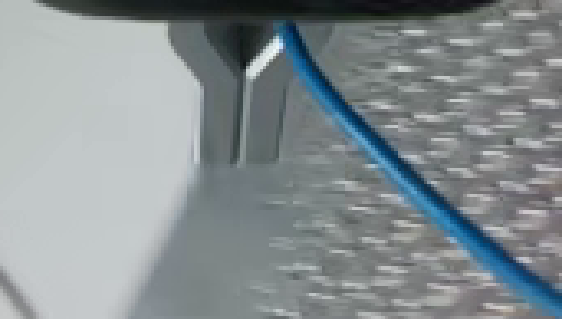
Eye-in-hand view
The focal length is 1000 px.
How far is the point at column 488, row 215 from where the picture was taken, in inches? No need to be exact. 15 in
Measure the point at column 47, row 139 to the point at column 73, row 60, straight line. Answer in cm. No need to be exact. 5 cm
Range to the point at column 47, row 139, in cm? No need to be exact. 46 cm
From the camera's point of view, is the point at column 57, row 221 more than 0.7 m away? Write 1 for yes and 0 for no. 0
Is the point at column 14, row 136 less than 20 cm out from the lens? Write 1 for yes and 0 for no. 0
